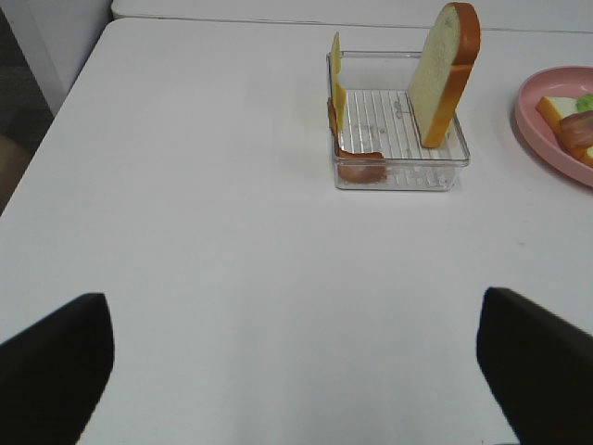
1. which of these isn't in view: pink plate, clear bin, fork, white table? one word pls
Fork
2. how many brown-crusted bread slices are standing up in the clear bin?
just one
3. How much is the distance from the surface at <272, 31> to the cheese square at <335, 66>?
Roughly 21.1 cm.
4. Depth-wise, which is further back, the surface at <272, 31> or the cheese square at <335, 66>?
The surface at <272, 31>.
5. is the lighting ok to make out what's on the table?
Yes, the scene is bright and evenly lit.
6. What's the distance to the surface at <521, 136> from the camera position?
Roughly 54.4 cm.
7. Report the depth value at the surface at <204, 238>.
Roughly 43.5 cm.
